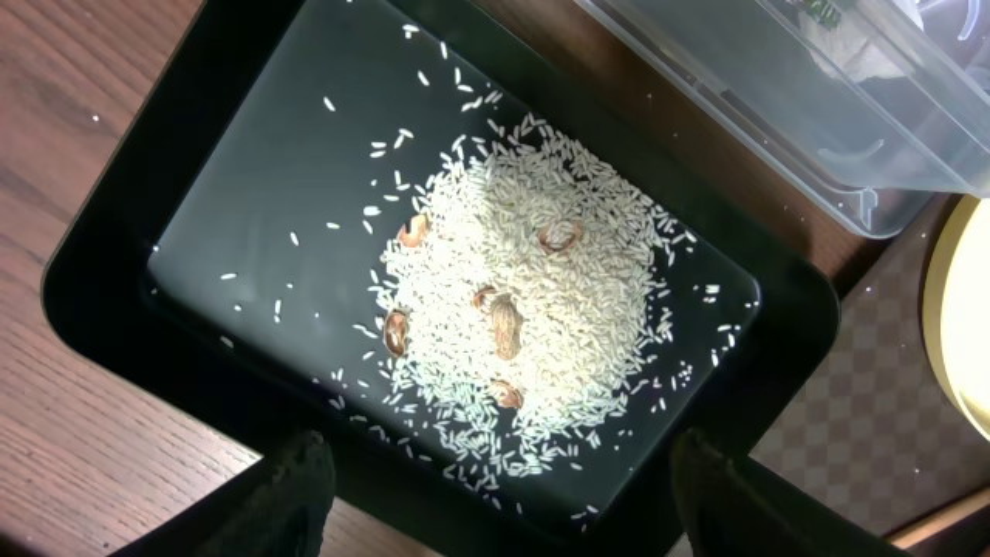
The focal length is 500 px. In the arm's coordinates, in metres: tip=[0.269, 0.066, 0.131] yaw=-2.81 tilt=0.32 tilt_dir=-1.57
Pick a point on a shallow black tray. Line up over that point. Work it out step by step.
Shallow black tray: pixel (139, 333)
Where the gripper would land: (466, 306)
Error right in the image ~ -0.137 m
Error up in the image ~ -0.008 m
Image right, in the arm's axes = (cos(yaw), sin(yaw)) = (cos(-2.81), sin(-2.81)) = (-0.946, -0.326)
Image up, in the arm's axes = (-sin(yaw), cos(yaw)) = (0.326, -0.946)
Move = error right * image right + error up * image up = -0.137 * (-0.946, -0.326) + (-0.008) * (0.326, -0.946) = (0.127, 0.052) m
New position = tip + move = (0.269, 0.066) + (0.127, 0.052) = (0.396, 0.118) m
Length of the move = sqrt(0.127**2 + 0.052**2) = 0.137 m
Already lined up (within 0.02 m)? 0.137 >= 0.02, so no
